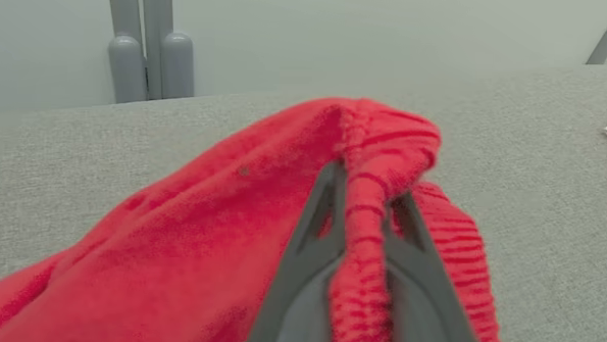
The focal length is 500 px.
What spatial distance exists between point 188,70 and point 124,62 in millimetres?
90

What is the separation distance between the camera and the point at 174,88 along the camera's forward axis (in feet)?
2.492

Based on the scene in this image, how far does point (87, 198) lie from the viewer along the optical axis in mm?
327

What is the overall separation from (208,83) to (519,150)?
50.4 cm

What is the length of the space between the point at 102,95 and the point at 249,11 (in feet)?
0.792

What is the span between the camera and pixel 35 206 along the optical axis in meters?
0.318

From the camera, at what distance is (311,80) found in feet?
2.803

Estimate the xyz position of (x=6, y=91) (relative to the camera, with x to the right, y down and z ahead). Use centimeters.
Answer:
(-38.9, -10.5, 67.7)

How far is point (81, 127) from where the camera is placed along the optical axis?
1.249ft

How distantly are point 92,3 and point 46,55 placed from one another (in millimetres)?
95

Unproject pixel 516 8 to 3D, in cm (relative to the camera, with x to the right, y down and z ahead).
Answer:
(40.4, -30.9, 90.5)

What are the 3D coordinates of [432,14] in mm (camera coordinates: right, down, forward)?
(223, -272, 842)

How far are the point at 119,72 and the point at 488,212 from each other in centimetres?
54.8

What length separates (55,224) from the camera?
311mm

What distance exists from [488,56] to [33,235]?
2.947 ft

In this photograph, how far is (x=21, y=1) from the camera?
60.2 centimetres

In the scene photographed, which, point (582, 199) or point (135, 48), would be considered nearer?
point (582, 199)

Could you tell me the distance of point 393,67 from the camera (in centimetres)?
90.3

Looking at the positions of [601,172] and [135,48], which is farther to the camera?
[135,48]

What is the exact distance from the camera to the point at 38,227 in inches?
12.08
